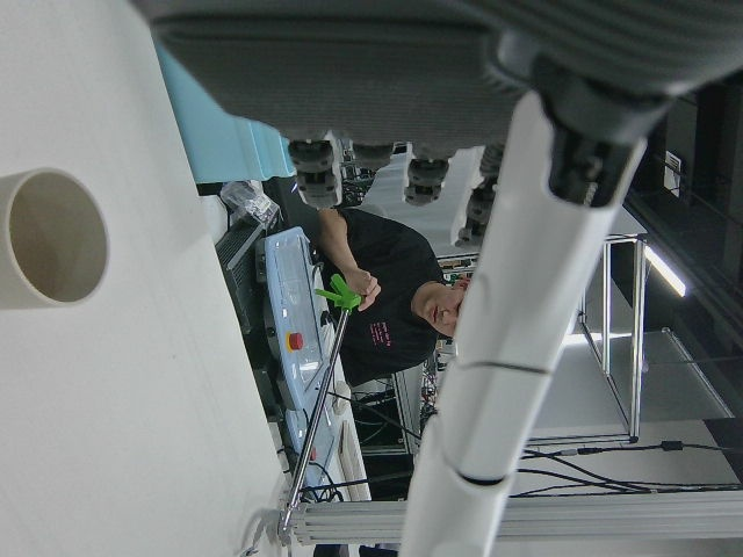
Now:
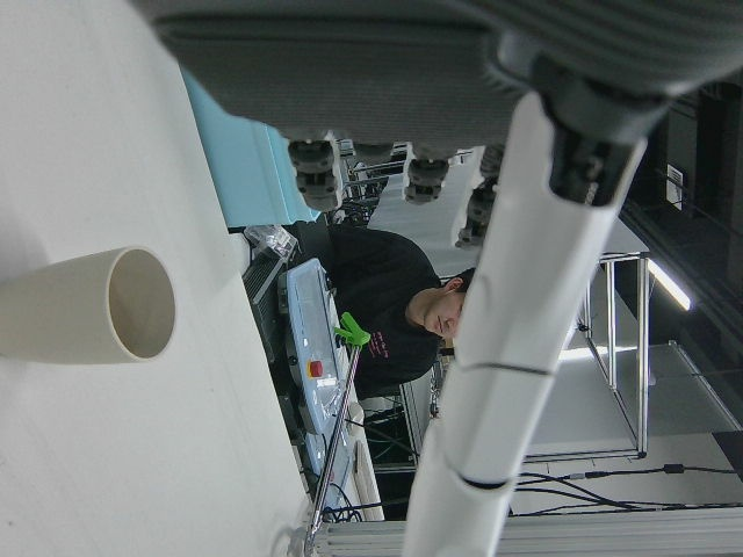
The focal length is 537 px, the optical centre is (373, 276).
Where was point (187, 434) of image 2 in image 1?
[142, 403]
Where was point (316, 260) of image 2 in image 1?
[299, 229]
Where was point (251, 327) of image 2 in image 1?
[222, 293]
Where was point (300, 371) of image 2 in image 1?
[278, 343]
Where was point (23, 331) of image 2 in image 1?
out of view
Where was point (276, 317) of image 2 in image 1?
[254, 286]
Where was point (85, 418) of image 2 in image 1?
[10, 378]
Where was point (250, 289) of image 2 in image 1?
[224, 254]
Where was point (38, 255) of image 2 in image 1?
out of view
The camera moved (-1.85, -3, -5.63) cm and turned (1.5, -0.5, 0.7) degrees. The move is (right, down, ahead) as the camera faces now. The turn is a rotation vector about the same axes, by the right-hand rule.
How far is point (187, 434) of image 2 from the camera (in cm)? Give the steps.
Match in image 1: (142, 403)
Lens distortion: small
Without the rotation = (142, 403) rotated by (-1.5, 0.5, -0.7) degrees = (148, 420)
Shift in x = 148 - 187 = -39 px
Pixels from centre = 148 - 373 = -225 px
Depth = (focal length * move right - pixels from centre * move ahead) / shift = (537 * (-1.85) - (-225) * (-5.63)) / (-39) = (-993.45 - 1266.75) / (-39) = -2260.2 / (-39) = 58.0 cm
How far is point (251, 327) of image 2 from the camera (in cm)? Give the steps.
Match in image 1: (222, 293)
Lens distortion: small
Without the rotation = (222, 293) rotated by (-1.5, 0.5, -0.7) degrees = (227, 309)
Shift in x = 227 - 251 = -24 px
Pixels from centre = 227 - 373 = -146 px
Depth = (focal length * move right - pixels from centre * move ahead) / shift = (537 * (-1.85) - (-146) * (-5.63)) / (-24) = (-993.45 - 821.98) / (-24) = -1815.43 / (-24) = 75.6 cm
